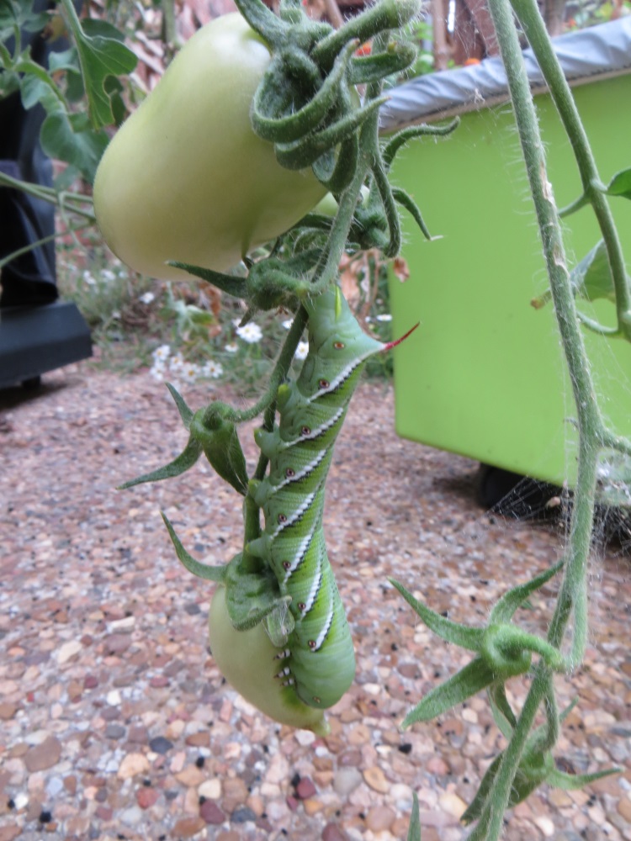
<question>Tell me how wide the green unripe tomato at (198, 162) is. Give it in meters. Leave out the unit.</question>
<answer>0.04</answer>
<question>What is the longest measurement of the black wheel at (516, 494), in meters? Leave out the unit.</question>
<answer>0.05</answer>
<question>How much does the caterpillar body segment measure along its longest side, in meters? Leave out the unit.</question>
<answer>0.08</answer>
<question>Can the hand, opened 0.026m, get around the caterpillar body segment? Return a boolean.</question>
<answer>true</answer>
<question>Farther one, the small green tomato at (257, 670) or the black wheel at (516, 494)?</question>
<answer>black wheel</answer>
